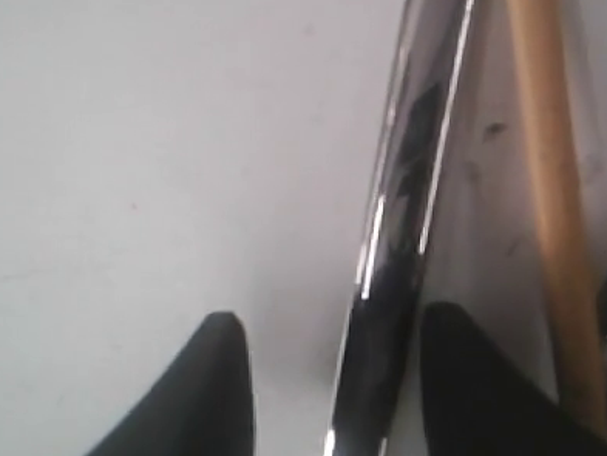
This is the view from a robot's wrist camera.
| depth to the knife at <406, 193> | 0.113 meters |
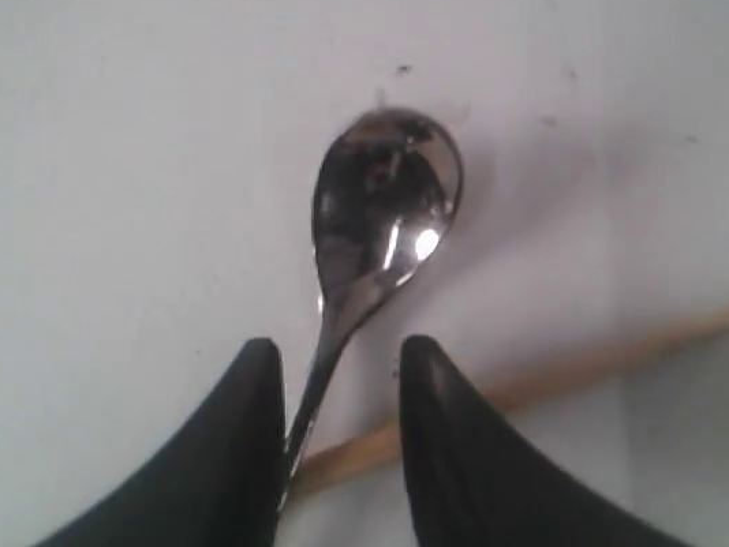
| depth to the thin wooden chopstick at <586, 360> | 0.154 meters |
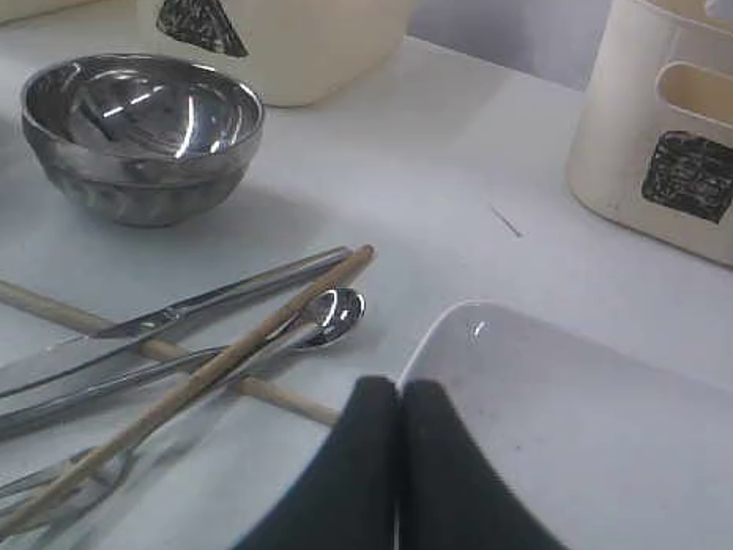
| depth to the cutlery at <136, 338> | 0.363 meters |
